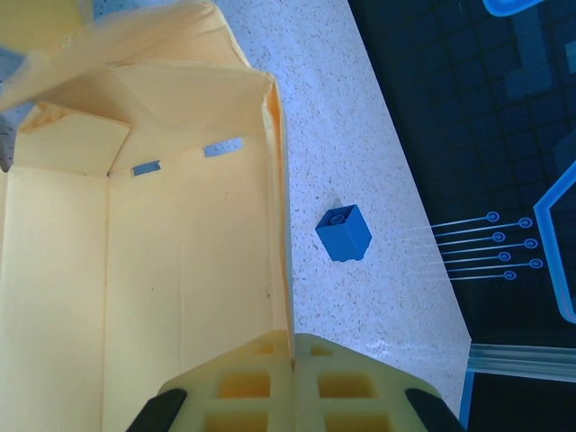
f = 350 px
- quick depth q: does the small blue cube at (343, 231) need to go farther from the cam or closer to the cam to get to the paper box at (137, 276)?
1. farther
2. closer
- 2
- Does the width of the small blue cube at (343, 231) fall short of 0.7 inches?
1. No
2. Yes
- 1
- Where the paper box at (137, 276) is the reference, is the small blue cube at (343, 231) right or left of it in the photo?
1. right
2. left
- 1
